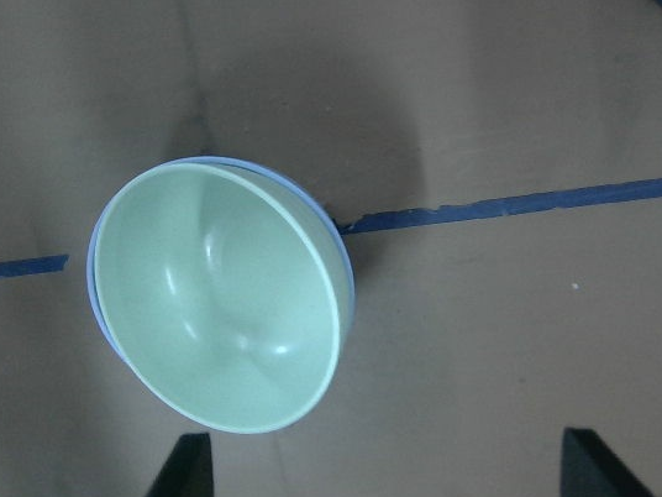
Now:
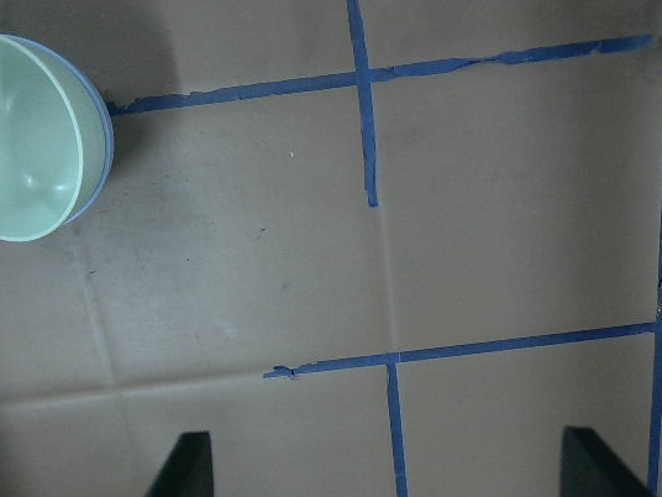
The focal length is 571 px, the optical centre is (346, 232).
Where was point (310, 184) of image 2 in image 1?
[597, 325]
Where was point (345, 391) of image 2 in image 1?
out of view
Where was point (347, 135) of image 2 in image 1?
[660, 262]
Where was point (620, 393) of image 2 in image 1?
out of view
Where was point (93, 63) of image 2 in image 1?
[310, 170]
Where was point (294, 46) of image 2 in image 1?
[596, 142]
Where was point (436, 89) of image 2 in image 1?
out of view
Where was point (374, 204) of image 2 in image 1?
out of view
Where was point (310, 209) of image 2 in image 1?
[593, 357]
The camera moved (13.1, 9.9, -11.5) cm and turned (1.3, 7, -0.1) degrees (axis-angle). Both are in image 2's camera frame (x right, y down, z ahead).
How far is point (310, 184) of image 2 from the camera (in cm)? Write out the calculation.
In image 1: (597, 325)
Lens distortion: small
With the camera's turn undone = (597, 325) rotated by (-1.3, -7, 0.1) degrees = (518, 334)
Disparity in x = 518 − 310 = 208 px
Pixels from centre = 518 − 346 = 172 px
Depth = (focal length × move right − pixels from centre × move ahead) ÷ disparity = (571 × 13.1 − 172 × (-11.5)) ÷ 208 = (7480.1 − (-1978)) ÷ 208 = 9458.1 ÷ 208 = 45.5 cm
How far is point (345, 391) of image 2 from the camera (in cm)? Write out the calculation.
In image 1: out of view, so can't triangulate
Depth by eye ≈ 50.8 cm
